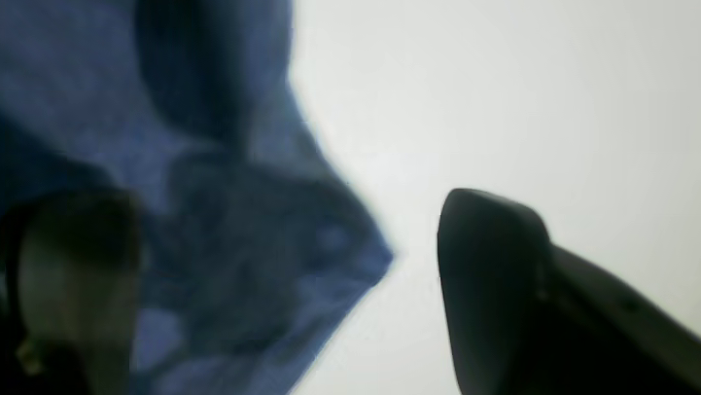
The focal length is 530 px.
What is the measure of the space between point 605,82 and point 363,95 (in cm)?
11.8

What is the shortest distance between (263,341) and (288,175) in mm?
59

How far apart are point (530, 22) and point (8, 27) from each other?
0.158 m

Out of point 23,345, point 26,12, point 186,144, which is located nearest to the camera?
point 23,345

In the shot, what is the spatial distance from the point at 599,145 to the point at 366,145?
0.126m

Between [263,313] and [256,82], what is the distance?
0.074 metres

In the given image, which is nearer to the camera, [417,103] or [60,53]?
[60,53]

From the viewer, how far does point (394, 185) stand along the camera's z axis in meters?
0.185

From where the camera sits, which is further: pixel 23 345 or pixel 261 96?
pixel 261 96

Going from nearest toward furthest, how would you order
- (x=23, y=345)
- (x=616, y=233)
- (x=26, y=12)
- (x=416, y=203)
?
(x=23, y=345), (x=26, y=12), (x=416, y=203), (x=616, y=233)

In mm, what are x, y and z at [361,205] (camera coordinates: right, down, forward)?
(3, 3, 180)

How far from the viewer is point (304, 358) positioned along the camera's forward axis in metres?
0.191

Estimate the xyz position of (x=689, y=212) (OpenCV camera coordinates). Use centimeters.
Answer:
(19.3, 1.0, 31.8)

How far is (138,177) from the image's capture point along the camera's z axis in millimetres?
127

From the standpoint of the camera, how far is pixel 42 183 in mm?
110

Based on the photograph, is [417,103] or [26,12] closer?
[26,12]

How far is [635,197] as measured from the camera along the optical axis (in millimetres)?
278

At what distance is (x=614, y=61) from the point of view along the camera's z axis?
227 mm

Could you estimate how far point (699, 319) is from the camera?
38.1 centimetres

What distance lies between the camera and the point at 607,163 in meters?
0.252

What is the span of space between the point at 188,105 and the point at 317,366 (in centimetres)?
11.0

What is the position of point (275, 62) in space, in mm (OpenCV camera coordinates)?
(-20, -35, 145)

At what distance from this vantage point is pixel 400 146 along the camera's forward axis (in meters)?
0.180
